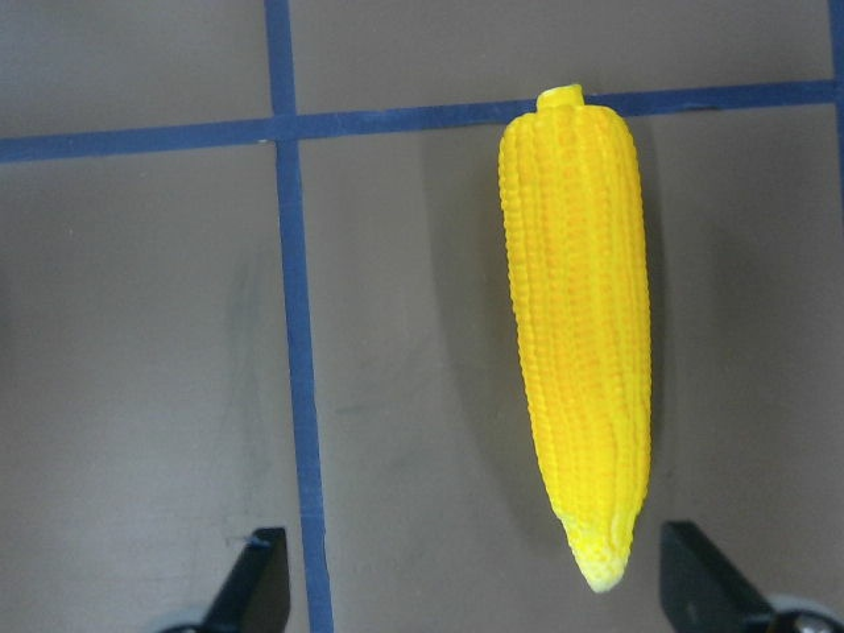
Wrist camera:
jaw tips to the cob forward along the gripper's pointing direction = 6.2 cm
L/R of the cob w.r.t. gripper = Right
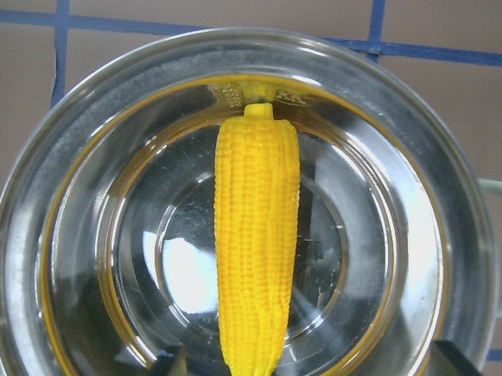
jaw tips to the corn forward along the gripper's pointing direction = 6.4 cm
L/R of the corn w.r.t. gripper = Left
